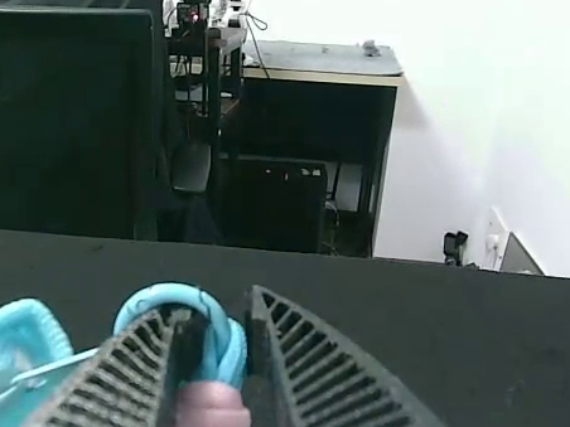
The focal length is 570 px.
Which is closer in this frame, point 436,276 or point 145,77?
point 436,276

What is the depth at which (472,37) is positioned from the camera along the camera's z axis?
4.652ft

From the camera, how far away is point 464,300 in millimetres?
398

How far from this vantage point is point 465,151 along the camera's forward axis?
152.1 centimetres

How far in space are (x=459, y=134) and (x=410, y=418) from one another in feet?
4.96

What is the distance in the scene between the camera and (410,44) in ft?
4.89

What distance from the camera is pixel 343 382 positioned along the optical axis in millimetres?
96

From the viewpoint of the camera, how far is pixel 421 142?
5.091ft

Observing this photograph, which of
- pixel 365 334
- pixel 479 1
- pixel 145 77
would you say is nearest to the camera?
pixel 365 334

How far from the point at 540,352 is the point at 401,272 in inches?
4.40

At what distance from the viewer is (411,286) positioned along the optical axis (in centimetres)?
41.2

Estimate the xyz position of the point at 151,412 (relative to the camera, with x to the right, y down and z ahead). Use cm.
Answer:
(-2.1, 3.2, 9.2)

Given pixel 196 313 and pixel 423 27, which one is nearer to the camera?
pixel 196 313

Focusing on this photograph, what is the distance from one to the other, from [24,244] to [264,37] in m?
1.25

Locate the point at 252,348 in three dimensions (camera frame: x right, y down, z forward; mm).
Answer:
(-7, 28, 120)

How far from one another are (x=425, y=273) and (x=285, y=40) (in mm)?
1283

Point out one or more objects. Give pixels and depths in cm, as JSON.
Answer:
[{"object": "pink bead", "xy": [207, 422], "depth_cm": 11.5}]

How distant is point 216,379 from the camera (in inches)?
4.74
